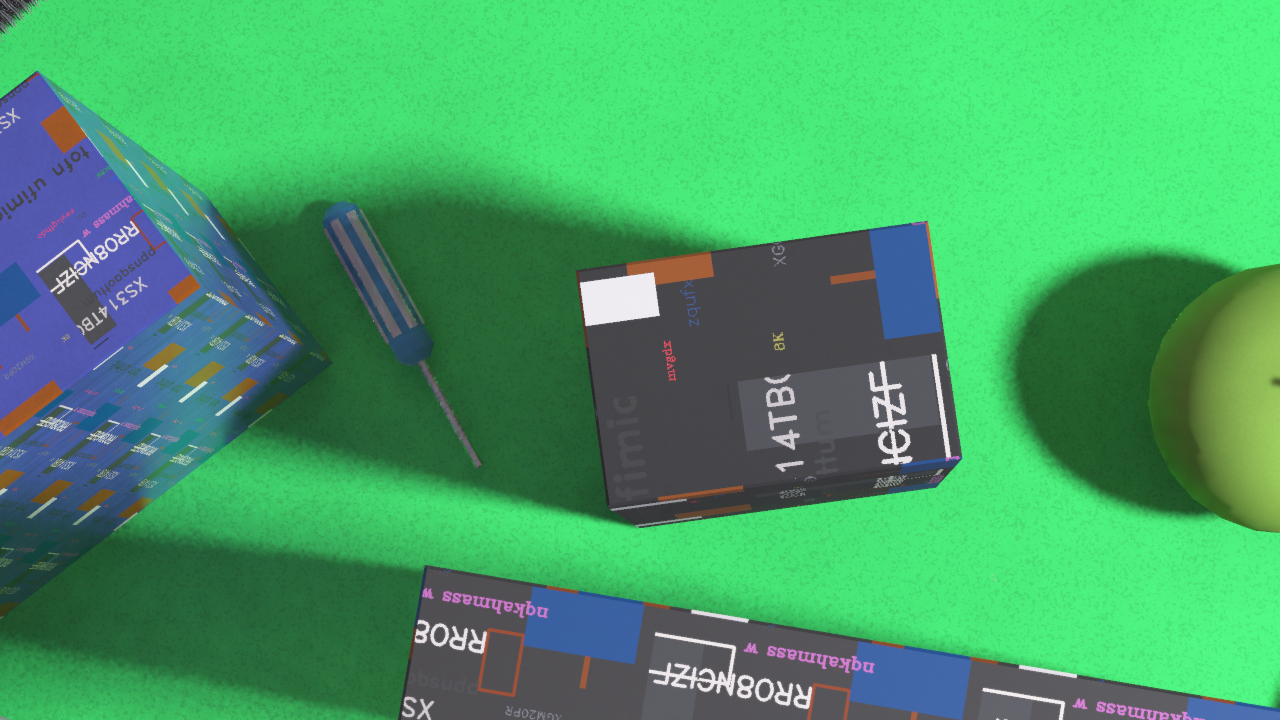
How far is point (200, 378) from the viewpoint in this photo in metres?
0.862

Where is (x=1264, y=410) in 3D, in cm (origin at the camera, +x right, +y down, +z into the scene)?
(18.3, 1.5, 89.0)

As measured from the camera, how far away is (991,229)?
0.974 meters

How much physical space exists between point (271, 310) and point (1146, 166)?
284 millimetres

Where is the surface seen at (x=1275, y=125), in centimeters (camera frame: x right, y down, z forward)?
(20.3, -7.5, 97.2)

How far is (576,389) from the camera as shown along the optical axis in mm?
976

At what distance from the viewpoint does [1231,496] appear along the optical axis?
90.6 centimetres

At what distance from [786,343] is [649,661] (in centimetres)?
14.9

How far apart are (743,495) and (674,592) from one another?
129mm

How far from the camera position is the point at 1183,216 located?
0.971m

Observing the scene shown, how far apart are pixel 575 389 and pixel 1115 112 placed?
7.66 inches

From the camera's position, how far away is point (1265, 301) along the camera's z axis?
90.1 centimetres

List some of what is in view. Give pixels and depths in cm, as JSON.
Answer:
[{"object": "screwdriver", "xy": [387, 301], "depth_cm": 96.9}]

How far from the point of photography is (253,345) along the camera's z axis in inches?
34.31

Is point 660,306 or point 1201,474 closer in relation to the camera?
point 660,306

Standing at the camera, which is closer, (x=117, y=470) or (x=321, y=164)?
(x=117, y=470)

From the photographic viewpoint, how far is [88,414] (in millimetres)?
805
